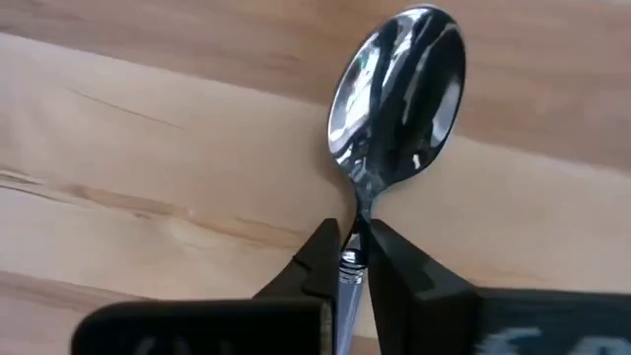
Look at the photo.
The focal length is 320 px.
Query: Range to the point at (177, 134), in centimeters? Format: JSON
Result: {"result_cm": 10}
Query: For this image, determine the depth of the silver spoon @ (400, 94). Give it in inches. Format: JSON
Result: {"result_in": 3}
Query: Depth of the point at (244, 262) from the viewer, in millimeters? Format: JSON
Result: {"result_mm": 111}
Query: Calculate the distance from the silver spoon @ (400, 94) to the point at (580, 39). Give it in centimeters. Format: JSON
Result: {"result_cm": 5}
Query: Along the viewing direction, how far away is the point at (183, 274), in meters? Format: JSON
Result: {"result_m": 0.11}
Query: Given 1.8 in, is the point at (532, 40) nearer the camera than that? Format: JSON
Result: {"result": false}
